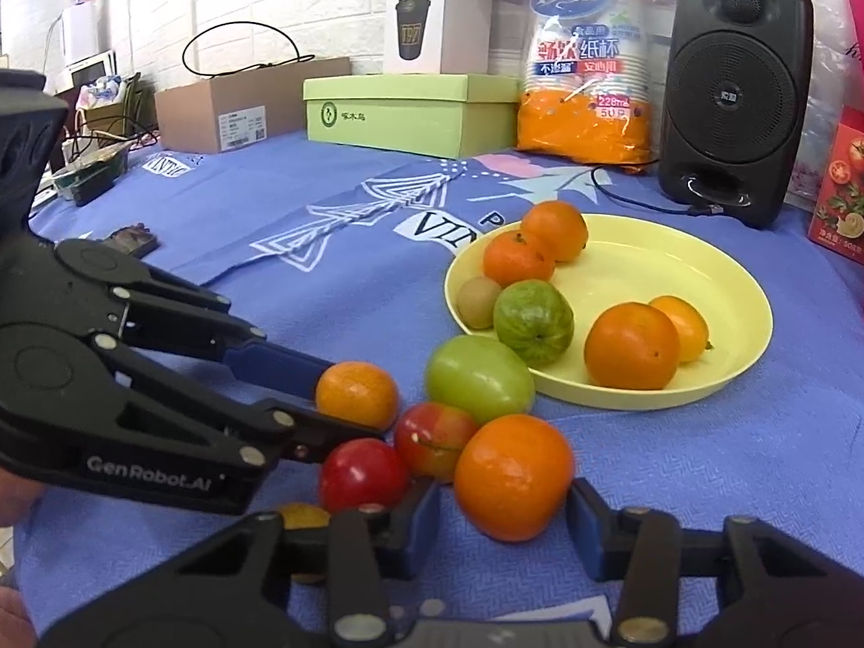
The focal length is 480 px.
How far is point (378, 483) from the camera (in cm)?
14.1
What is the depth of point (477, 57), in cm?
50.7
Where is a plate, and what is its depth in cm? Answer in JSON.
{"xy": [630, 258], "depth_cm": 31.2}
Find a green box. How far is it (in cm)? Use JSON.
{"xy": [417, 114], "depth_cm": 45.9}
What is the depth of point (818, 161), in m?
0.395
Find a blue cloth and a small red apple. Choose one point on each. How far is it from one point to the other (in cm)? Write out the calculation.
Blue cloth: pixel (327, 246), depth ≈ 31.2 cm
Small red apple: pixel (432, 434), depth ≈ 15.9 cm
Difference in the image plane ≈ 14.5 cm
Depth difference = 31.2 − 15.9 = 15.3 cm
Distance = √(difference in the image plane² + depth difference²) = √(14.5² + 15.3²) = 21.1 cm
